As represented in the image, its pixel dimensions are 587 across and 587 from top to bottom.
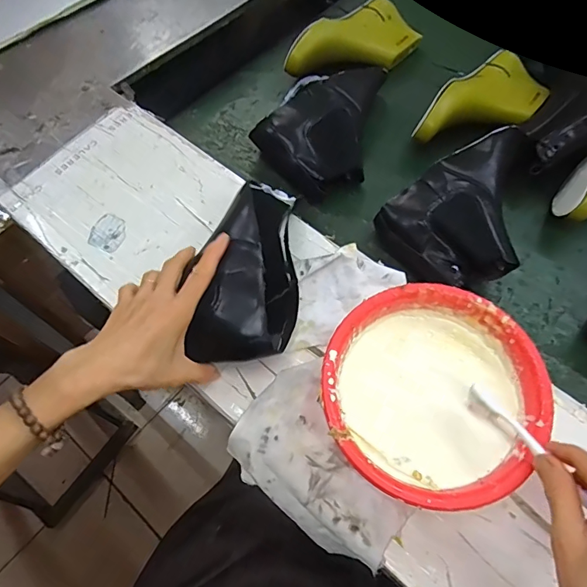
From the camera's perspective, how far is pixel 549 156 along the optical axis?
1.821 feet

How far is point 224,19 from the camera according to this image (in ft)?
2.501

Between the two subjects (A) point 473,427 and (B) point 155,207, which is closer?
(A) point 473,427

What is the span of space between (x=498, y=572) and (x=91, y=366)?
0.393m

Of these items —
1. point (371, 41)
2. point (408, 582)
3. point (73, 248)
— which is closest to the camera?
point (408, 582)

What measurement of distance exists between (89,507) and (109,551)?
0.115 metres

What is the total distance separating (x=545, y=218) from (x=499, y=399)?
0.315m

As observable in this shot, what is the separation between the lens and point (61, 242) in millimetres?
549

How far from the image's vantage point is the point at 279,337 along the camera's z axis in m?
0.454

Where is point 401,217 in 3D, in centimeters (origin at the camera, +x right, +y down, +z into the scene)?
(13.0, -9.0, 52.3)

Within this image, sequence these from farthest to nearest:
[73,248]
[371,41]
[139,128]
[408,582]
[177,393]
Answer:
[177,393] → [371,41] → [139,128] → [73,248] → [408,582]

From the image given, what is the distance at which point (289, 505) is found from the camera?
0.433 m

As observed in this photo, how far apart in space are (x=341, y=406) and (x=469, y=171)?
0.334 meters

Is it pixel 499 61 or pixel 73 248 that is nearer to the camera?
pixel 73 248

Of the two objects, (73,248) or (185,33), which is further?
(185,33)

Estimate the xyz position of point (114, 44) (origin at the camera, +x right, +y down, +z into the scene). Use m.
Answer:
(-0.283, -0.394, 0.701)

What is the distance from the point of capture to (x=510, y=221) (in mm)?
590

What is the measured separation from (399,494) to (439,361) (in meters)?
0.135

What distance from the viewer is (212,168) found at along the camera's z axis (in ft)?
1.930

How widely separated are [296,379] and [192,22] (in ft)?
2.105

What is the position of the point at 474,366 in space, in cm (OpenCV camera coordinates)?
(17.3, 7.0, 41.6)

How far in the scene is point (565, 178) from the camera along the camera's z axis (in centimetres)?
59.2

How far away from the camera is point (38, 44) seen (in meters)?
0.717
